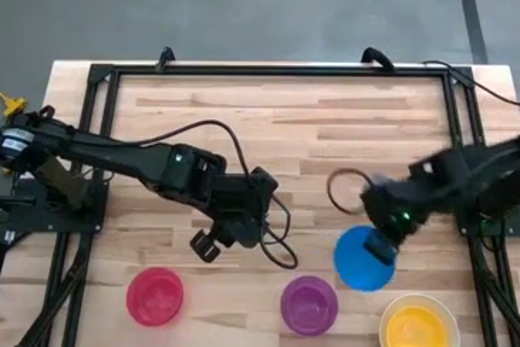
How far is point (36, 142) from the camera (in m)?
0.62
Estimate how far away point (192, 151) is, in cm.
64.3
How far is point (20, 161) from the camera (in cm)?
64.6
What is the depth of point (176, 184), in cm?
61.7
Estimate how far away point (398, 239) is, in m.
0.78
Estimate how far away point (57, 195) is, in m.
0.88
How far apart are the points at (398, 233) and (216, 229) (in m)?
0.31
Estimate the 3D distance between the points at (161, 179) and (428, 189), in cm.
38.3
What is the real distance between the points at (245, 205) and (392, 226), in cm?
28.2
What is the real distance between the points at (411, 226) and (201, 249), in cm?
35.5
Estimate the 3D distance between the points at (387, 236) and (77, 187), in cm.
60.1
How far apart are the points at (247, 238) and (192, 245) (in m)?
0.12
